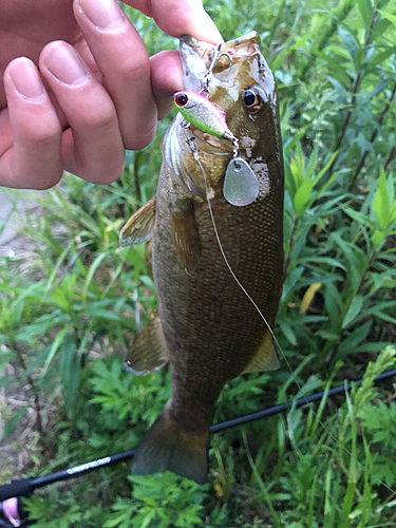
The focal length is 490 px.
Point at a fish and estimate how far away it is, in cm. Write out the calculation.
Position in the image: (196, 257)
Opposite edges: (181, 475), (238, 38)
Size in the image = sqrt((238 - 181)^2 + (475 - 38)^2) = 441 px
True size: about 24.8 cm
Distance = focal length * true size / size in the image = 490 * 24.8 / 441 = 27.6 cm
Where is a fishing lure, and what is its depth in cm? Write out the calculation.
Position in the image: (219, 128)
Opposite edges: (188, 92), (251, 202)
Size in the image = sqrt((251 - 188)^2 + (202 - 92)^2) = 127 px
True size: about 5.8 cm
Distance = focal length * true size / size in the image = 490 * 5.8 / 127 = 22.4 cm
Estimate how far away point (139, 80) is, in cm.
25.1
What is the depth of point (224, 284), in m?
0.28
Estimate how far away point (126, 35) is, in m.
0.24
